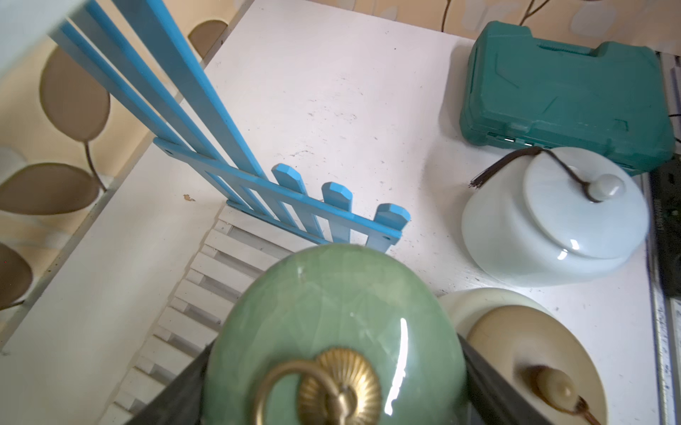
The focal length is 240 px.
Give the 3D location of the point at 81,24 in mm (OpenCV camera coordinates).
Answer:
(-113, -76, 103)

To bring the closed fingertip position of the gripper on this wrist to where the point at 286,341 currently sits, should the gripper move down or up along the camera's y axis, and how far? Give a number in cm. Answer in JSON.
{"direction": "up", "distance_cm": 1.9}

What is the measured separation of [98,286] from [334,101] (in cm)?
39.8

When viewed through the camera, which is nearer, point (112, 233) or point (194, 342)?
point (194, 342)

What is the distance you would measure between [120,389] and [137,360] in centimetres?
2.5

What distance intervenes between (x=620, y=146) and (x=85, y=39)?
0.51 meters

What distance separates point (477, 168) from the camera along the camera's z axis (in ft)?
1.12

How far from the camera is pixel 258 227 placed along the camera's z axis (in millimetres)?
301

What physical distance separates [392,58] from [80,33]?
1.337 ft

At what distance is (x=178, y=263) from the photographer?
0.30m

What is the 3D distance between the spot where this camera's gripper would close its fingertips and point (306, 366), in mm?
41

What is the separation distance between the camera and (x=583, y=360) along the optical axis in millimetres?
168

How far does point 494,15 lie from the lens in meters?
0.46

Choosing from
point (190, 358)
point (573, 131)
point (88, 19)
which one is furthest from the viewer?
point (573, 131)

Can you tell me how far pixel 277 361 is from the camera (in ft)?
0.20

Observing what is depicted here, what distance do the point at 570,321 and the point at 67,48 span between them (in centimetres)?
48.1

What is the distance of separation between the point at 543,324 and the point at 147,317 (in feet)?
1.30

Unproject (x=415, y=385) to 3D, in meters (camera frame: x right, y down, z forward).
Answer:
(0.020, 0.043, 0.063)

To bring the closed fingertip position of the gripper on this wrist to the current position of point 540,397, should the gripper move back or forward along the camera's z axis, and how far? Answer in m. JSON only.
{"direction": "forward", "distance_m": 0.061}

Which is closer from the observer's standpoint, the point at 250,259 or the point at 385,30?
the point at 250,259

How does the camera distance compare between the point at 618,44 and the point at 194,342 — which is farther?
the point at 618,44

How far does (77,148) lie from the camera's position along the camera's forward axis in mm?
320

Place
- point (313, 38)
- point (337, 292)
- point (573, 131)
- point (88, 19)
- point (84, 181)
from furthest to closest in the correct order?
1. point (313, 38)
2. point (84, 181)
3. point (573, 131)
4. point (88, 19)
5. point (337, 292)

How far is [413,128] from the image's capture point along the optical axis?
36.7 centimetres

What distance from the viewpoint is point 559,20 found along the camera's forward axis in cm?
43.0

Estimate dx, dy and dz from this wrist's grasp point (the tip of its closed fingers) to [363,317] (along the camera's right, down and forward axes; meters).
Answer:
(0.006, -0.023, -0.030)

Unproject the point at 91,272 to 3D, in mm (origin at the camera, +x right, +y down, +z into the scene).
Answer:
(-316, 73, 302)
